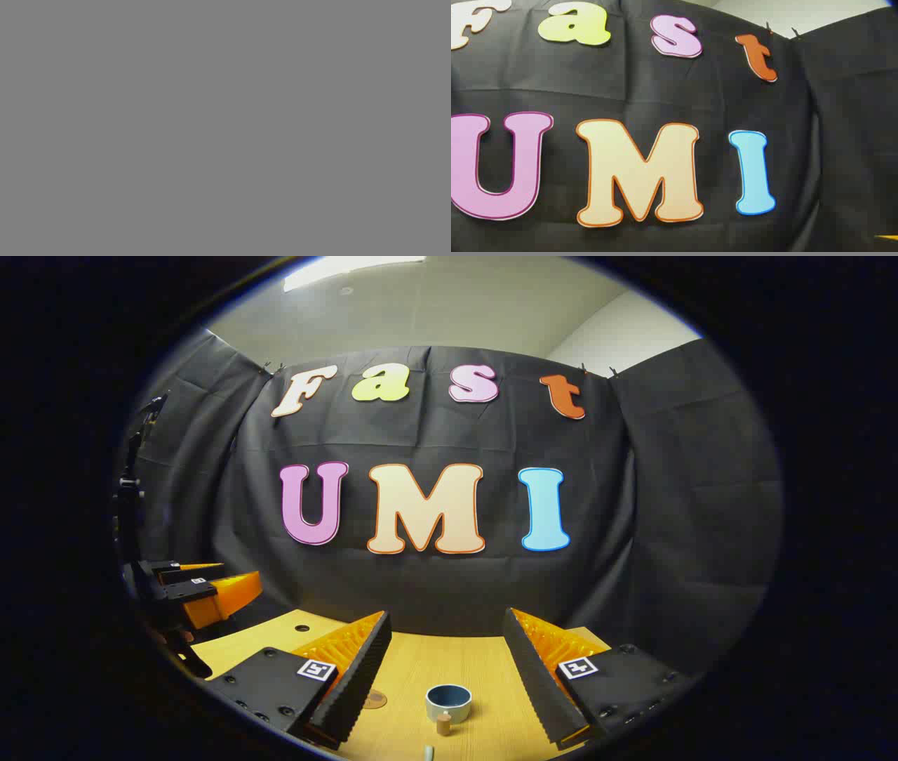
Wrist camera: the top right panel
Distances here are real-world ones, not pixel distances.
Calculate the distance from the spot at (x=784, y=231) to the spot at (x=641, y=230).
47.5 cm
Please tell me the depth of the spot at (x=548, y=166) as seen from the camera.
48.0 cm
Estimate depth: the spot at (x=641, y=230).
51.8 cm
